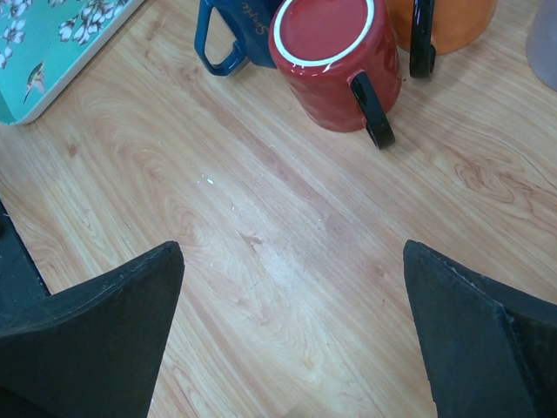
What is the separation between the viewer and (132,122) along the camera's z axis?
1.355 feet

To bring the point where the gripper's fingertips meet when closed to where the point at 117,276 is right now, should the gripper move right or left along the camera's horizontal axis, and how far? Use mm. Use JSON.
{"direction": "left", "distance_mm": 45}

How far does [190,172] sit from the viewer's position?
0.369 metres

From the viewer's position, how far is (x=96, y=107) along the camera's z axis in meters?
0.441

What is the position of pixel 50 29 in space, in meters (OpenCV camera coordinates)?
(-0.299, -0.237, 0.499)

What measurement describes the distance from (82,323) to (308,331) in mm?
231

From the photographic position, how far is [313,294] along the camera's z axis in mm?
297

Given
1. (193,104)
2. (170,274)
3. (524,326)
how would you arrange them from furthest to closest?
(193,104) → (170,274) → (524,326)

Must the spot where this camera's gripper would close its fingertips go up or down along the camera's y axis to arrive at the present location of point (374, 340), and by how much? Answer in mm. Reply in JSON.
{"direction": "down", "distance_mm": 80}

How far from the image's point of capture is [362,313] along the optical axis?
0.915ft

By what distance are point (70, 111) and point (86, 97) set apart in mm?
27

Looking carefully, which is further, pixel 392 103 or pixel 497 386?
pixel 392 103

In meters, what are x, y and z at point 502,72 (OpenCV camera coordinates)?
(0.171, -0.104, 0.275)

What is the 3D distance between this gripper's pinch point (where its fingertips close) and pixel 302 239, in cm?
16.2

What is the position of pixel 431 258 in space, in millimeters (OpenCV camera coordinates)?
(49, 16, 118)

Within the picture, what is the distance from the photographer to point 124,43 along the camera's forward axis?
0.446 meters

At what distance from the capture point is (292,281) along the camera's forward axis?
0.305 m

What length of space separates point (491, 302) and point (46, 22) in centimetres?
61.6

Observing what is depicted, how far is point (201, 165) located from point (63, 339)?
299mm

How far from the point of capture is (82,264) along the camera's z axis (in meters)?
0.398

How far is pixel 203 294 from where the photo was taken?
0.335 m

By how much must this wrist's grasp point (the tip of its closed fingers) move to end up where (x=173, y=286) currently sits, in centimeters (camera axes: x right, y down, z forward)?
(-4.0, 1.2, -0.7)

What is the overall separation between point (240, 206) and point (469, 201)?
0.617 feet

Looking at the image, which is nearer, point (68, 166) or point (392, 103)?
point (392, 103)

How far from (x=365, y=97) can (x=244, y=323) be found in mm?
202

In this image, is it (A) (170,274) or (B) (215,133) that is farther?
(B) (215,133)

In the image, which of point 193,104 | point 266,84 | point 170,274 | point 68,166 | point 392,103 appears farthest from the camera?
point 68,166
